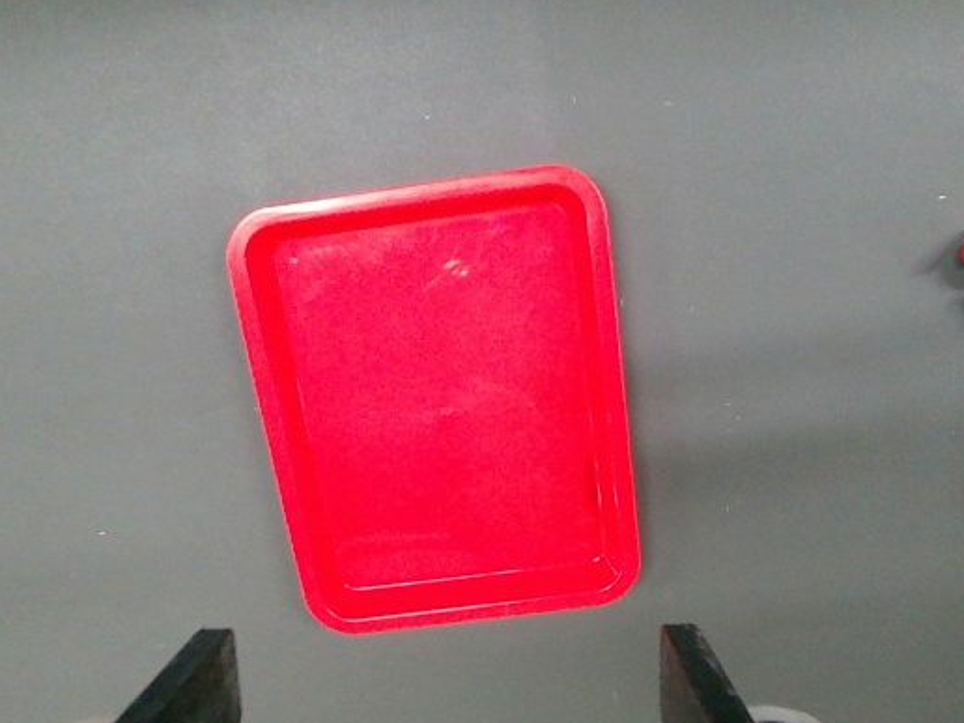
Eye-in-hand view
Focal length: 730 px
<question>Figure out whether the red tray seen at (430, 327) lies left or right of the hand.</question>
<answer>left</answer>
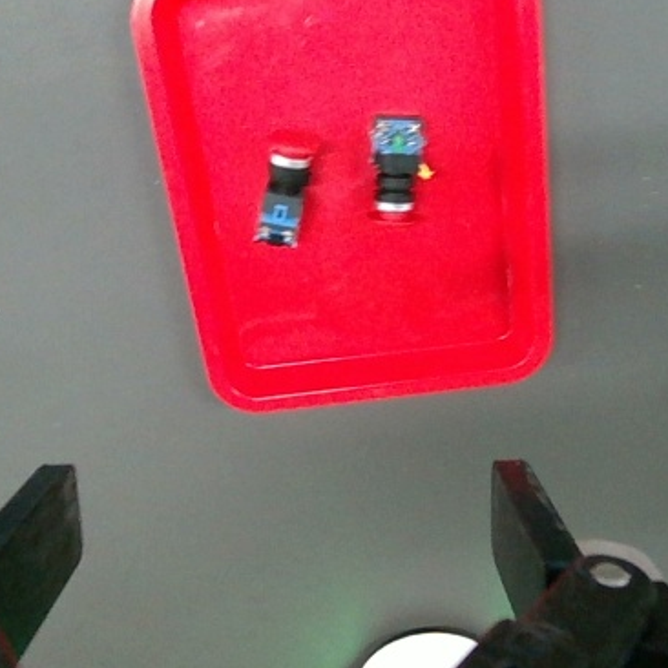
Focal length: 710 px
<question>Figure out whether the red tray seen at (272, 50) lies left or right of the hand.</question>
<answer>left</answer>
